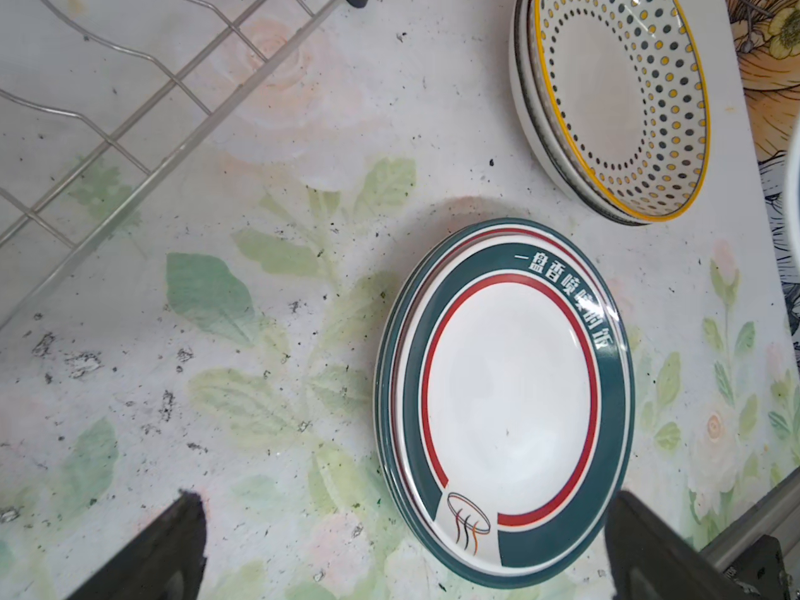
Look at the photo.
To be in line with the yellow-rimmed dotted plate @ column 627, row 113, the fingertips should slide 7.0 inches right.
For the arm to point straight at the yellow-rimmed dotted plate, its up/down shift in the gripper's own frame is 1.8 inches up.
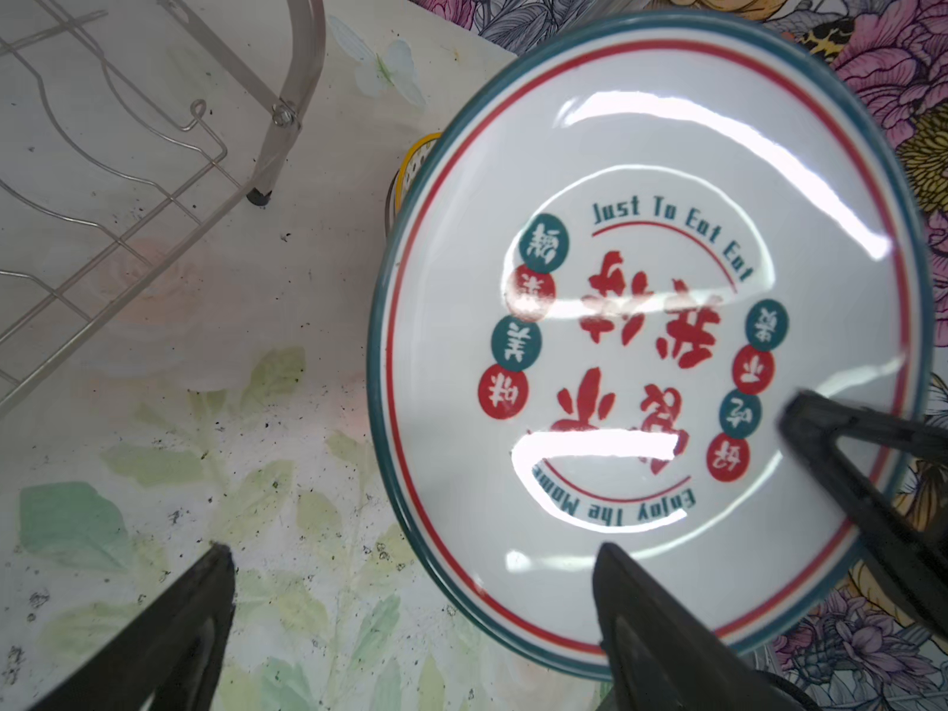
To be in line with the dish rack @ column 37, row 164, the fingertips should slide 8.1 inches left.
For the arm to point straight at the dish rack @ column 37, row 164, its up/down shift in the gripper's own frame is 2.8 inches up.
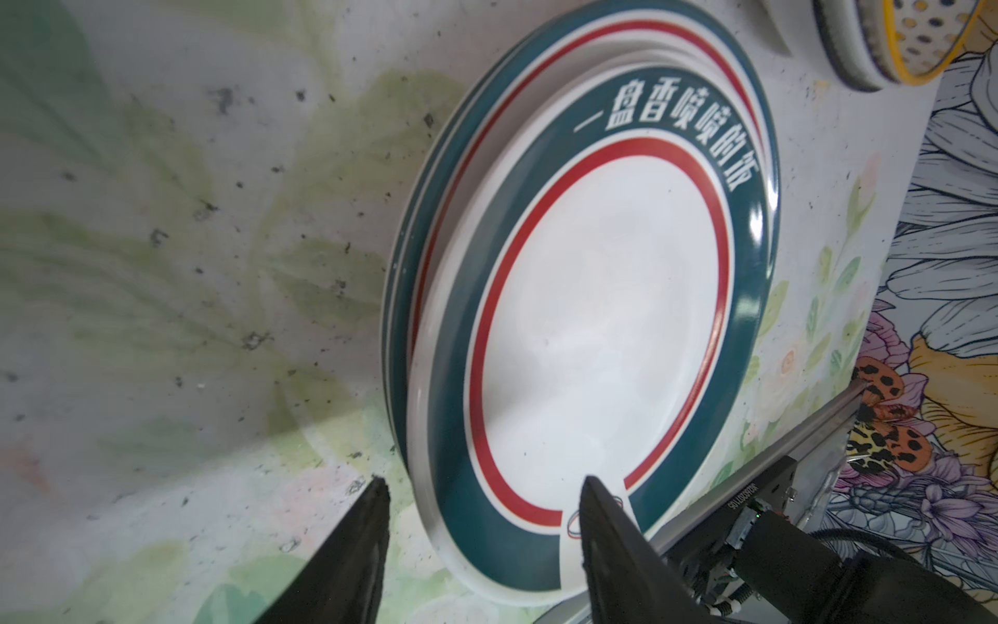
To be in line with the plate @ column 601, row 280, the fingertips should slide 1.7 inches right.
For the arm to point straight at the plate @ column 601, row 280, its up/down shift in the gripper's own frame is 1.4 inches up.
